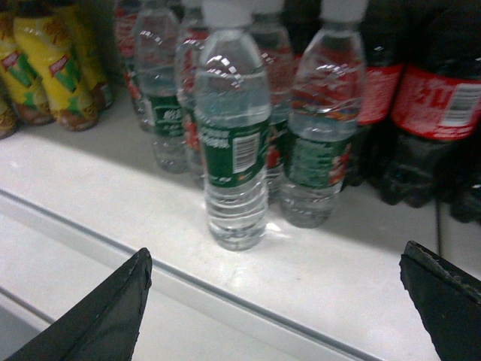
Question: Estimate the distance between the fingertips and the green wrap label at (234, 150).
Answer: around 5.4 inches

